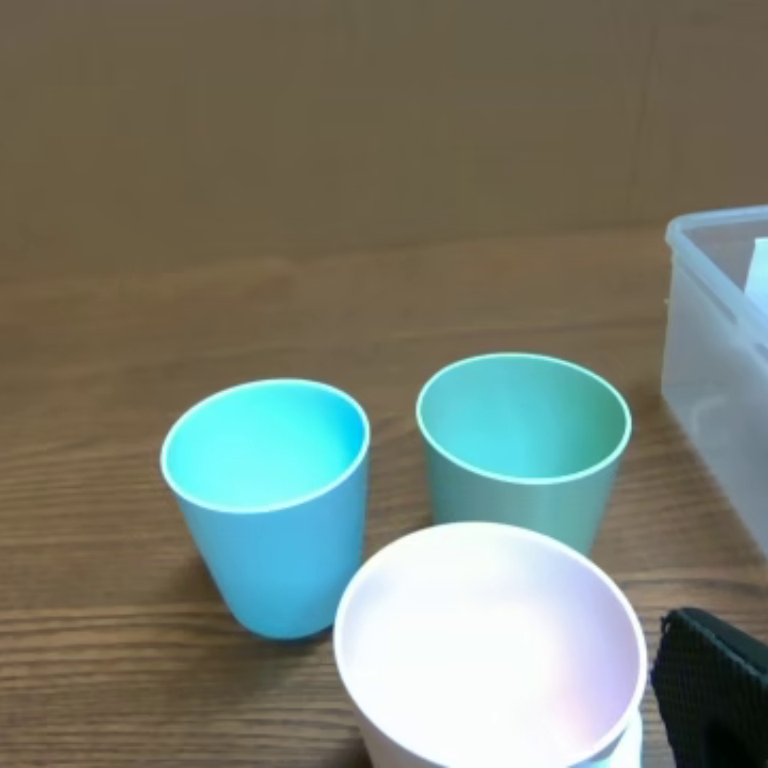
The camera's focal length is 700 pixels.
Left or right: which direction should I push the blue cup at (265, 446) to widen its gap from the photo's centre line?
left
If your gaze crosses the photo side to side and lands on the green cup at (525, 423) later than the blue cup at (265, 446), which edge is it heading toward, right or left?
right
